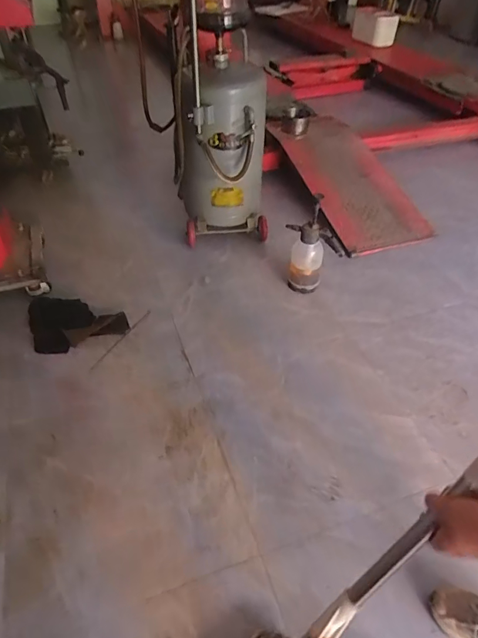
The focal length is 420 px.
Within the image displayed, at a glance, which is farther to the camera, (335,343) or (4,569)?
(335,343)

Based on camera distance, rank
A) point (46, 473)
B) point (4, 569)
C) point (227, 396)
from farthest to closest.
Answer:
1. point (227, 396)
2. point (46, 473)
3. point (4, 569)

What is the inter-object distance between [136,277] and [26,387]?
0.614m

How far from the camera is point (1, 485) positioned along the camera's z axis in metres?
1.124

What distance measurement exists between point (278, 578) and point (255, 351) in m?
0.691

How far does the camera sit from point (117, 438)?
121.9 centimetres

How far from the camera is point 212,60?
163.4 cm

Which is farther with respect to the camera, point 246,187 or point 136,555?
point 246,187

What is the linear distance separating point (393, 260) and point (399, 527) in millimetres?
1114

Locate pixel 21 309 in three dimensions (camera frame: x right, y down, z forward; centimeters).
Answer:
(-76.6, -3.3, 148.6)

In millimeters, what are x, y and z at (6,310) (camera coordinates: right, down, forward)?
(-801, -28, 1451)

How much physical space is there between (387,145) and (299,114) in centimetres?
55.3

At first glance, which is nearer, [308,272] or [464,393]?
[464,393]

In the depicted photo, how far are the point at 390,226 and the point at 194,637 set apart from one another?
1.725 meters

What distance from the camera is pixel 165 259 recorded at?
1802mm

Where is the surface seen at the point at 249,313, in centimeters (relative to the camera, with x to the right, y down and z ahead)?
(4.0, -2.0, 159.7)

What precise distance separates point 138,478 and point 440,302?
4.074 ft

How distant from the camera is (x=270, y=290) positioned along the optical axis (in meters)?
1.669

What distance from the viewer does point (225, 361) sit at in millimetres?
1418

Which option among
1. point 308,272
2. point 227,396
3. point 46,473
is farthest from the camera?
point 308,272

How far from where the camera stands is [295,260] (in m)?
1.634

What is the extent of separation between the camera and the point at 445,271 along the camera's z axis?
1.786 m

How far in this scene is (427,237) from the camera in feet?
6.331
